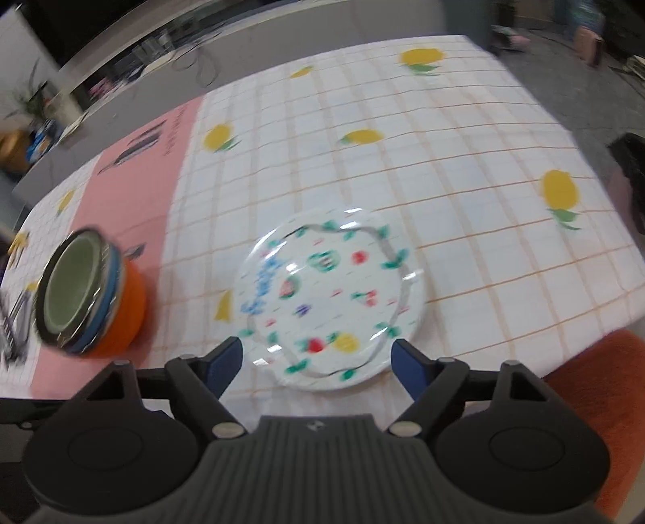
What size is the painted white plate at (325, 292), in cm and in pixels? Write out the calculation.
Real span ≈ 14.2 cm
Opposite edges: (234, 309), (424, 289)
Span in the image = √((424 − 234)² + (309 − 289)²) = 191 px
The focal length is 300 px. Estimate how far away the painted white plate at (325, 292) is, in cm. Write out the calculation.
Depth = focal length × real span / span in the image = 300 × 14.2 / 191 = 22.3 cm
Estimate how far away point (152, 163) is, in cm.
41.4
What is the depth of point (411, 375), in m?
0.11
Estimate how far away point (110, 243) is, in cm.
22.4
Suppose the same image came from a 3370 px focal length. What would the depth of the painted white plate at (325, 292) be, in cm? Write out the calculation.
Depth = focal length × real span / span in the image = 3370 × 14.2 / 191 = 250.5 cm
